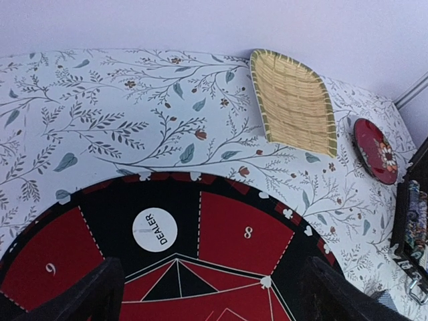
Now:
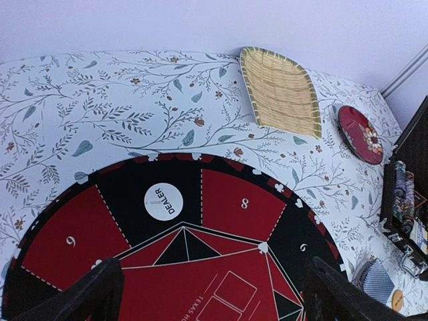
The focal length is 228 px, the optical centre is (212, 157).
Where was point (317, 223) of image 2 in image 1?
[327, 252]
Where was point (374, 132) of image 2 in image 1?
[389, 147]
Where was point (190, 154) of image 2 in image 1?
[189, 173]
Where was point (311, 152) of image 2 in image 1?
[324, 171]
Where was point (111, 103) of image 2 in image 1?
[101, 109]
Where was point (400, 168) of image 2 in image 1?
[415, 189]
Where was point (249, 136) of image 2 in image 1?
[257, 152]
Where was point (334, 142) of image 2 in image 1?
[348, 159]
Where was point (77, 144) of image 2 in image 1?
[60, 157]
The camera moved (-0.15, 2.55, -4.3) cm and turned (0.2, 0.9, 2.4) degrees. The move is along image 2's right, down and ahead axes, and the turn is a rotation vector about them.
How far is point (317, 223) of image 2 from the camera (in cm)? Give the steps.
Same point in image 1: (327, 252)
Lens distortion: too large to triangulate
Depth by eye ≈ 31.9 cm
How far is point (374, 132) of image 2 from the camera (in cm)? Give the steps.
Same point in image 1: (389, 147)
Lens distortion: too large to triangulate
Depth by eye ≈ 47.4 cm
